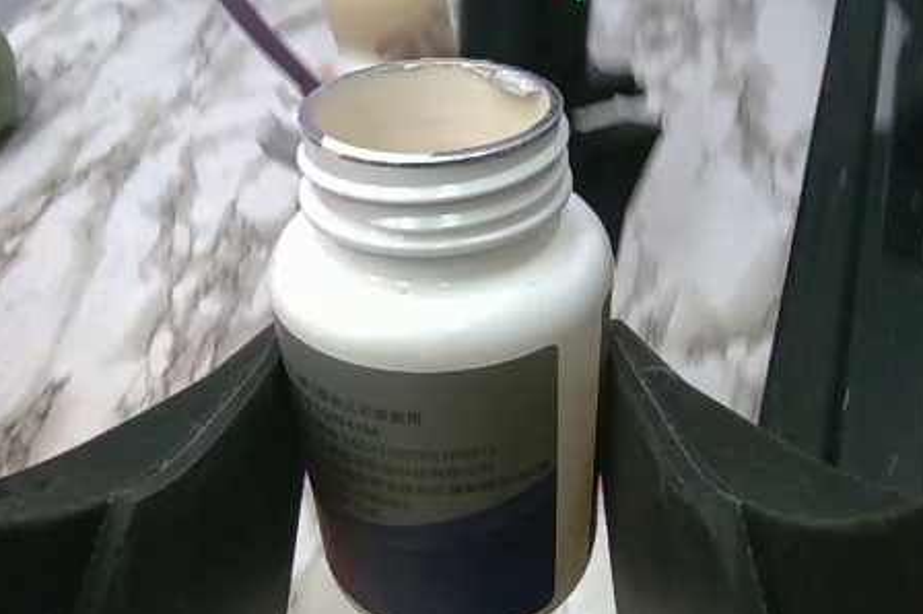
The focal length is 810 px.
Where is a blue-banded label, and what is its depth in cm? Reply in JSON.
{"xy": [433, 474], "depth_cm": 10.8}
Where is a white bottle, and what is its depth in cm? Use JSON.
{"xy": [441, 264], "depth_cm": 10.0}
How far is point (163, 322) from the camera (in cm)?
48.6
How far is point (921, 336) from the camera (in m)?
0.416
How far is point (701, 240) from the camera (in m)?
0.476
